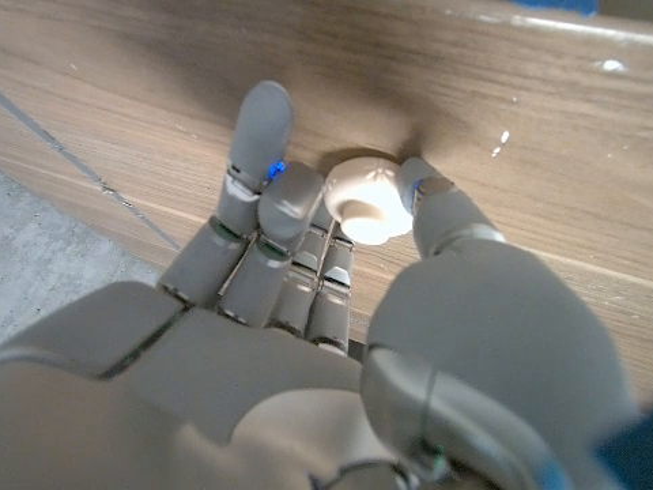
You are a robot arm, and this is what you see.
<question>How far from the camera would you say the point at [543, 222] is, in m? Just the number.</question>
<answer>0.150</answer>
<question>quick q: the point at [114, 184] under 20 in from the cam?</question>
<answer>Yes.</answer>
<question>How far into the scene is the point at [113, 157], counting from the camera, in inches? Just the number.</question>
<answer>9.2</answer>
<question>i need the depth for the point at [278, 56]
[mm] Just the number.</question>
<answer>116</answer>
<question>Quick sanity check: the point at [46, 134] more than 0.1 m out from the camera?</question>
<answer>Yes.</answer>
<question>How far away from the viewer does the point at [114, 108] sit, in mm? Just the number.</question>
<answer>176</answer>
